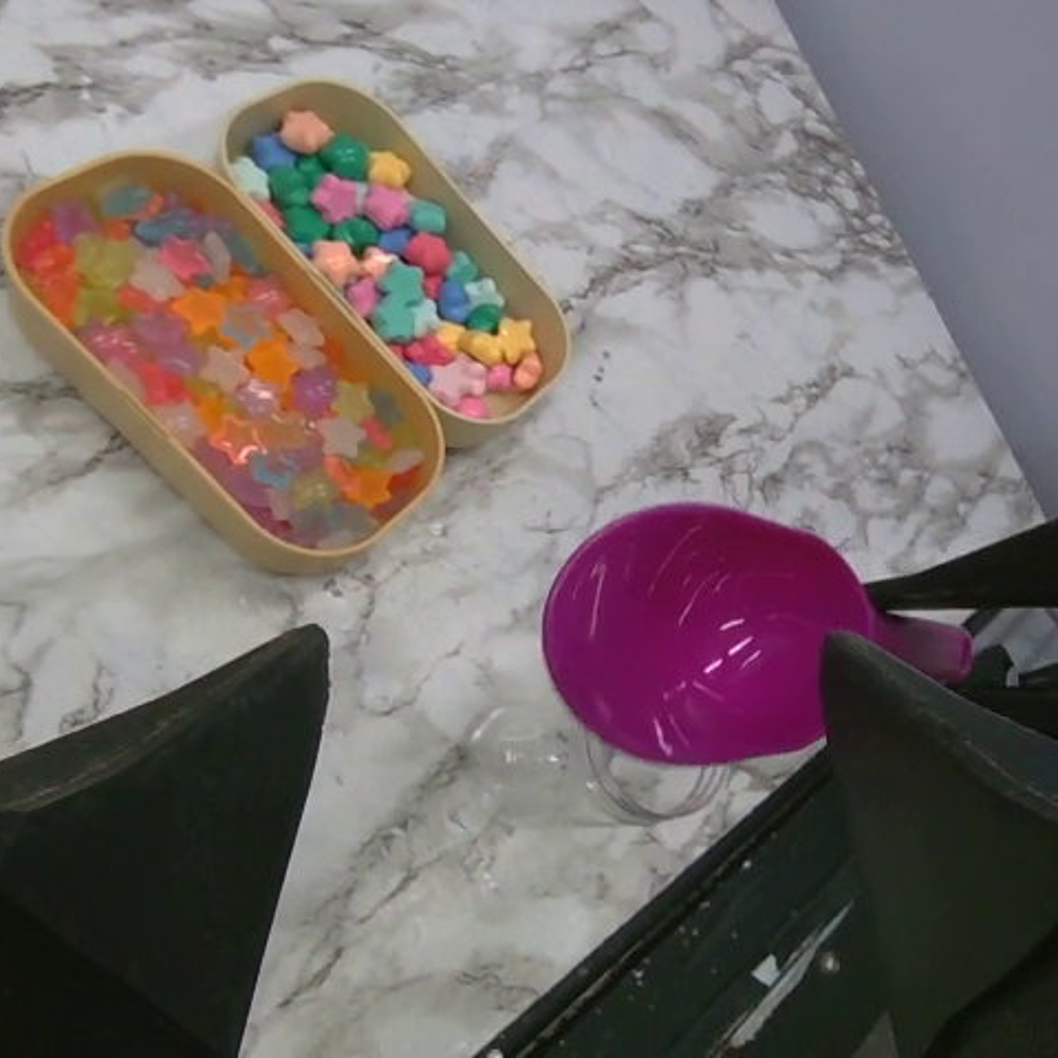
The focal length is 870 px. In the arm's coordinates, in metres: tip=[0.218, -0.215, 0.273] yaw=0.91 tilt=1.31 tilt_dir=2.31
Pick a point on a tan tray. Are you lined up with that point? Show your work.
Tan tray: pixel (159, 170)
Going straight down, the gripper lands at: (251, 788)
Gap right in the image: about -0.084 m
Gap up in the image: about 0.248 m
Image right, in the arm's axes = (cos(yaw), sin(yaw)) = (cos(0.91), sin(0.91)) = (0.614, 0.790)
Image up, in the arm's axes = (-sin(yaw), cos(yaw)) = (-0.790, 0.614)
Move = gap right * image right + gap up * image up = -0.084 * (0.614, 0.790) + 0.248 * (-0.790, 0.614) = (-0.247, 0.086) m
Goal = tip + move = (0.218, -0.215) + (-0.247, 0.086) = (-0.029, -0.129) m
Length of the move = sqrt((-0.247)^2 + 0.086^2) = 0.262 m
Lined up (within 0.02 m)? 0.262 >= 0.02, so no
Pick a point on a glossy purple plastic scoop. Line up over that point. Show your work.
Glossy purple plastic scoop: pixel (695, 611)
Going straight down, the gripper lands at: (251, 788)
Gap right in the image: about 0.056 m
Gap up in the image: about 0.026 m
Image right, in the arm's axes = (cos(yaw), sin(yaw)) = (cos(0.91), sin(0.91)) = (0.614, 0.790)
Image up, in the arm's axes = (-sin(yaw), cos(yaw)) = (-0.790, 0.614)
Move = gap right * image right + gap up * image up = 0.056 * (0.614, 0.790) + 0.026 * (-0.790, 0.614) = (0.014, 0.060) m
Goal = tip + move = (0.218, -0.215) + (0.014, 0.060) = (0.232, -0.155) m
Length of the move = sqrt(0.014^2 + 0.060^2) = 0.062 m
Already lined up (within 0.02 m)? 0.062 >= 0.02, so no
